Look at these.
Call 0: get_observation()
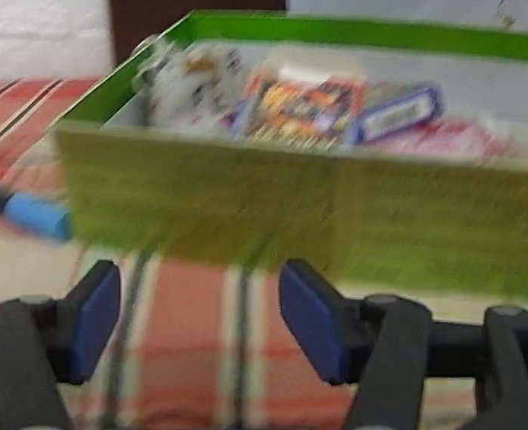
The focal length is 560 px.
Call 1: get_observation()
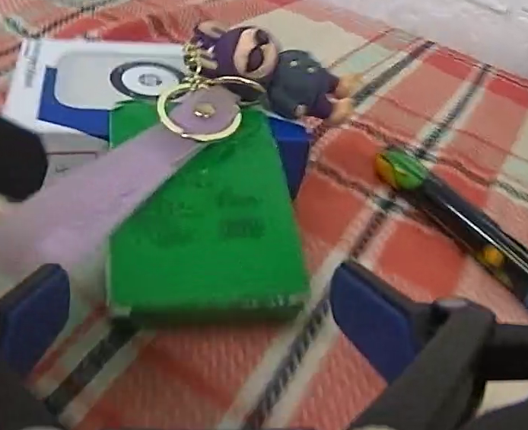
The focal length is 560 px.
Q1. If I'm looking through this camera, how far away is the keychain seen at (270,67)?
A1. approx. 20.8 centimetres

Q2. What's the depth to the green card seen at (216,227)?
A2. approx. 17.5 centimetres

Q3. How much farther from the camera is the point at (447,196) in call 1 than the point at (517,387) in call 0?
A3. 15.9 centimetres

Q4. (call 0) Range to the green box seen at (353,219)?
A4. approx. 23.8 centimetres

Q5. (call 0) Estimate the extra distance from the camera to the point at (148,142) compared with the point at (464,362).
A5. approx. 14.6 centimetres

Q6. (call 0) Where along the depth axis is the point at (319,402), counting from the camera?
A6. approx. 20.1 centimetres

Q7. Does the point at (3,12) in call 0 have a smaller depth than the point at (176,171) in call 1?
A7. no

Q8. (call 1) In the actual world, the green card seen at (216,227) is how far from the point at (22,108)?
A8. approx. 8.4 centimetres

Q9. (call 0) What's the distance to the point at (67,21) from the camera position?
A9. approx. 52.1 centimetres

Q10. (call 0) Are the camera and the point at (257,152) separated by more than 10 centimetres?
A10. yes

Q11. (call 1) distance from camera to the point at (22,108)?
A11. approx. 18.9 centimetres

